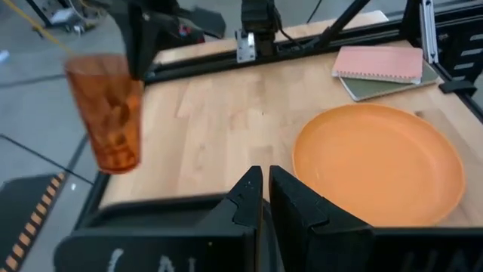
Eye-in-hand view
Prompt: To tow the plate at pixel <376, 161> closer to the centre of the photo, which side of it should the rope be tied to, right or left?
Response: Left

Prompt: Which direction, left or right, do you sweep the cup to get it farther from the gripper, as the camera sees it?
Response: Left

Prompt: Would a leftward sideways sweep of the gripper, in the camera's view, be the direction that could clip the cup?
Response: Yes

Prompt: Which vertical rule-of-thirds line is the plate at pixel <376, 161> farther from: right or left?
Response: Left

